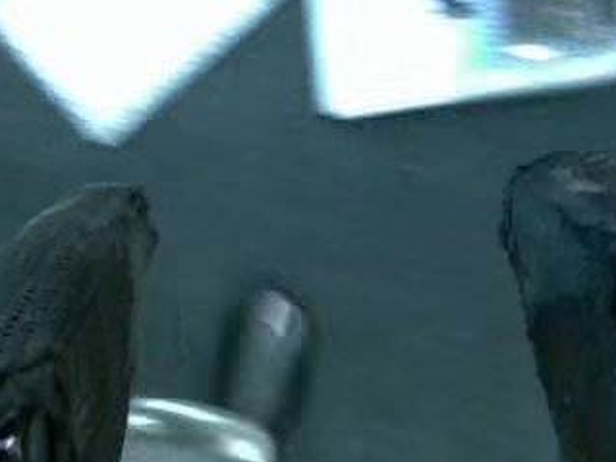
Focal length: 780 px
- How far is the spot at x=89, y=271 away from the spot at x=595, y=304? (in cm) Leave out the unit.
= 4.8
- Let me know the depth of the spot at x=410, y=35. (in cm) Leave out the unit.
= 61.0
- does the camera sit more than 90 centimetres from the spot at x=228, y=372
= No.
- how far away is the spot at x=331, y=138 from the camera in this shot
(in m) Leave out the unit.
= 0.657
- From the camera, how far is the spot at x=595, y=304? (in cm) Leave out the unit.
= 7.8
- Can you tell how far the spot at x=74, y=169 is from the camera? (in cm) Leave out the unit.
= 67.5
